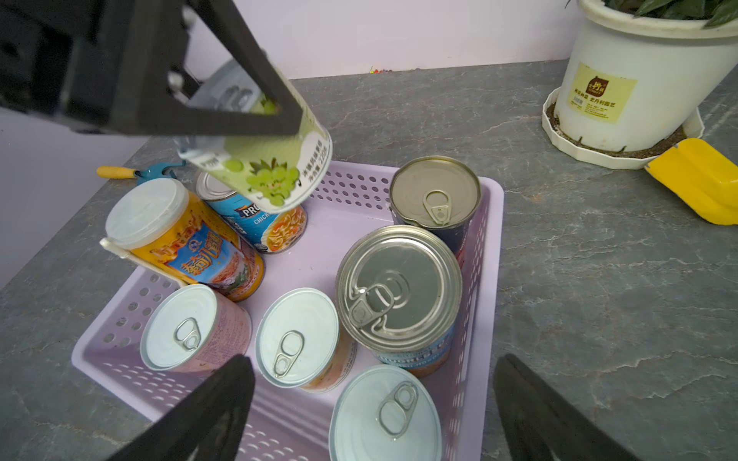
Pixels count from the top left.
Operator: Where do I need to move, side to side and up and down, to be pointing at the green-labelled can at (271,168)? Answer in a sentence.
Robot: The planar move that aligns the end effector with the green-labelled can at (271,168) is 5.5 cm left and 5.1 cm up.
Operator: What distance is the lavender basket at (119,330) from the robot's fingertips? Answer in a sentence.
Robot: Measured at the fingertips, my distance to the lavender basket is 30.7 cm.
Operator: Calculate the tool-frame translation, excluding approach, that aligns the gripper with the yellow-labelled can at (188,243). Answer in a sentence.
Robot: To line the gripper up with the yellow-labelled can at (188,243) in its own frame, it should move 16.8 cm left and 3.2 cm down.
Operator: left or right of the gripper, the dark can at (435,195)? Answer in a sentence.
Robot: To grasp the dark can at (435,195), the jaws have to slide right.
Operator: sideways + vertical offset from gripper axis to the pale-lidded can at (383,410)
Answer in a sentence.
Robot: In the end effector's frame, pointing the fingers straight at the pale-lidded can at (383,410) calls for a shift of 0.8 cm right and 10.1 cm down.
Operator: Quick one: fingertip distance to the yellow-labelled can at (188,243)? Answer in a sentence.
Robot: The gap from the gripper tips to the yellow-labelled can at (188,243) is around 22.1 cm.
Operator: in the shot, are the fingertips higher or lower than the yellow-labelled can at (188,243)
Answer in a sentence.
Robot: The fingertips are lower in the shot.
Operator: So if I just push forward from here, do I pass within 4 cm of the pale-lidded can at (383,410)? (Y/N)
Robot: N
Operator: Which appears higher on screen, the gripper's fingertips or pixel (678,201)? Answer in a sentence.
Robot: Pixel (678,201) is higher in the photo.
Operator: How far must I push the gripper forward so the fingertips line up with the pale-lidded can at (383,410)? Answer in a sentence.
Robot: The fingertips would draw even with the pale-lidded can at (383,410) after a forward move of 4.5 cm.
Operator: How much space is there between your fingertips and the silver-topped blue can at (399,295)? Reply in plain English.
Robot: Distance from the fingertips to the silver-topped blue can at (399,295): 8.0 cm.
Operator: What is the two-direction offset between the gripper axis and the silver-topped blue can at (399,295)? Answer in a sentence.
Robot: To center the silver-topped blue can at (399,295) on the tool axis, the gripper moves 1.8 cm right and 2.9 cm down.
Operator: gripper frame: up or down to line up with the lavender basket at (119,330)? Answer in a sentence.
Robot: In gripper coordinates, pointing straight at the lavender basket at (119,330) requires the gripper to move down.
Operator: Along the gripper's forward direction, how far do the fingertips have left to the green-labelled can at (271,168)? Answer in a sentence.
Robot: Moving straight along its axis, the tool tip reaches the level of the green-labelled can at (271,168) after 7.5 cm.
